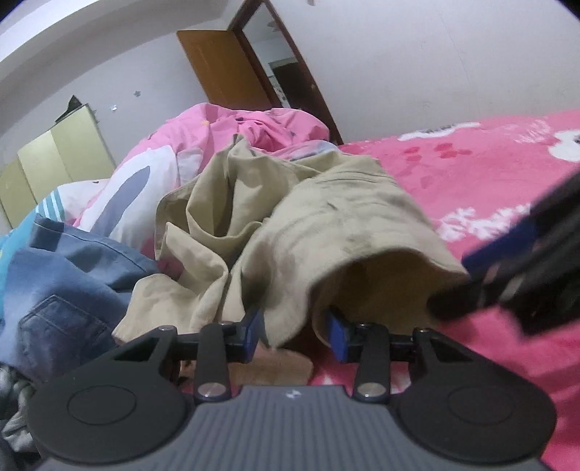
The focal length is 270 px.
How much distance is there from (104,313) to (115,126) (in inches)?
102.27

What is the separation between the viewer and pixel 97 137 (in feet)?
5.344

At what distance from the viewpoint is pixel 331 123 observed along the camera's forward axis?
84.22 inches

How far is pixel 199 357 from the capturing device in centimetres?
7.6

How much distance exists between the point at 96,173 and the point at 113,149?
19.33 inches

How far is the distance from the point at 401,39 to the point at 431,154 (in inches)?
49.44

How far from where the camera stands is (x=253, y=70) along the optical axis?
8.067 ft

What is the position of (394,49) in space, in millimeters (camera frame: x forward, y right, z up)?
(1227, 621, 1202)

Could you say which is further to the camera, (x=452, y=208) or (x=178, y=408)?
(x=452, y=208)

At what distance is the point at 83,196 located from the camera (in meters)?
0.497

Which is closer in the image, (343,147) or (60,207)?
(60,207)

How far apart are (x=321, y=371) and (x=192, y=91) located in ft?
9.215

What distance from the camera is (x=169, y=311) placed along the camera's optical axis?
22.2 cm

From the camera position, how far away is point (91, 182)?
1.862ft

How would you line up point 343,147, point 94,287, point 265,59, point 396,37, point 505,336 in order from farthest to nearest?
point 265,59, point 396,37, point 343,147, point 94,287, point 505,336

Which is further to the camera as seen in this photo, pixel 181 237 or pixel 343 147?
pixel 343 147

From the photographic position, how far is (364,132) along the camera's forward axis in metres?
1.904

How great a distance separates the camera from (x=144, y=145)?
598mm

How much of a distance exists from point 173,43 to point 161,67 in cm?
31.4

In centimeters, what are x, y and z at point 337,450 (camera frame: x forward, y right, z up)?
(4.2, 0.9, -4.0)

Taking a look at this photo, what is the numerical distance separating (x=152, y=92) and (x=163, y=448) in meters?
2.892

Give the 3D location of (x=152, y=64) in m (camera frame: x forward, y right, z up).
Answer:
(1.982, -1.402, 1.836)

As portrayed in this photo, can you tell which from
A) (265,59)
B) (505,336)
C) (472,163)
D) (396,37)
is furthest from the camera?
(265,59)
